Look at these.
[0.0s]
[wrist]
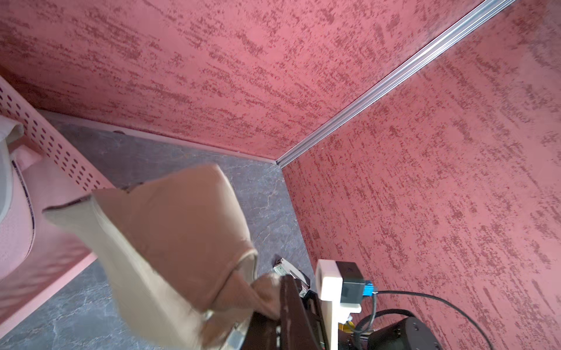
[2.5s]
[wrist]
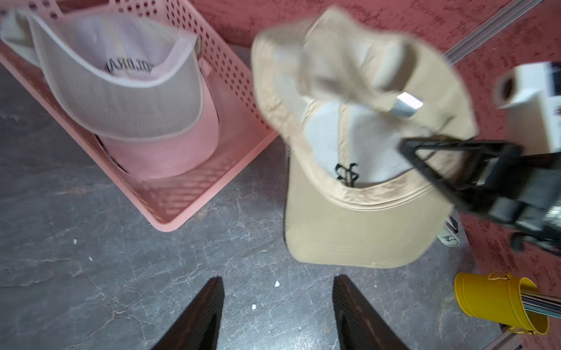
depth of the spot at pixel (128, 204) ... 0.290 m
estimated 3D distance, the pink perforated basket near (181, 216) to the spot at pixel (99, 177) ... 0.157 m
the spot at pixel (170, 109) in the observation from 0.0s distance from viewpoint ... 0.489 m
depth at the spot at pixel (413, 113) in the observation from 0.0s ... 0.621 m
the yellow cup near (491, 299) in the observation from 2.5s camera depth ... 0.426 m
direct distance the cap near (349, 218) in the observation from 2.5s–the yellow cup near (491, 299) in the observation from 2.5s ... 0.491 m
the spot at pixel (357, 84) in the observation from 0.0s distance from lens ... 0.637 m
